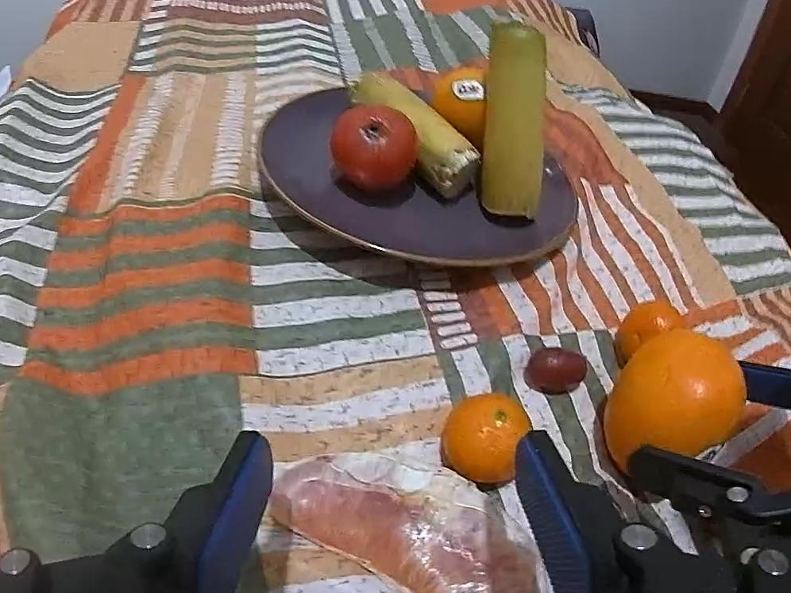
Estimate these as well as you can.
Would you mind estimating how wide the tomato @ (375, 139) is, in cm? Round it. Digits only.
4
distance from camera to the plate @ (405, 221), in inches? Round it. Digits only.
10
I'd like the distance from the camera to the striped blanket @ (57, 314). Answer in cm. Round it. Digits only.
20
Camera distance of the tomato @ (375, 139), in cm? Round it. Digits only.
24
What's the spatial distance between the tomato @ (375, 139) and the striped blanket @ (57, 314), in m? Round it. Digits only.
0.18
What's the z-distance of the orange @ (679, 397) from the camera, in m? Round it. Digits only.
0.16
